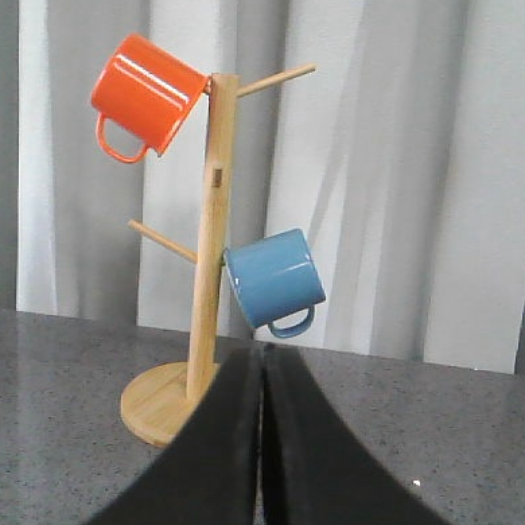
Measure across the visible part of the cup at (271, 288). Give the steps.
True size ≈ 6.7 cm
Endpoints: (237, 301), (316, 273)
Apparent size = √((316 - 237)² + (301 - 273)²) = 84 px
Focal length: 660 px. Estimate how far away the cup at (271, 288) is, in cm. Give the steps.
Distance = focal length · true size / apparent size = 660 · 6.7 / 84 = 52.6 cm
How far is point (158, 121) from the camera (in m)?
0.49
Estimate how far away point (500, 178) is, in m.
0.64
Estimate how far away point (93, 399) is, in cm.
58.3
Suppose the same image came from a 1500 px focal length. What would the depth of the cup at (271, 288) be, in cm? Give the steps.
Distance = focal length · true size / apparent size = 1500 · 6.7 / 84 = 119.6 cm
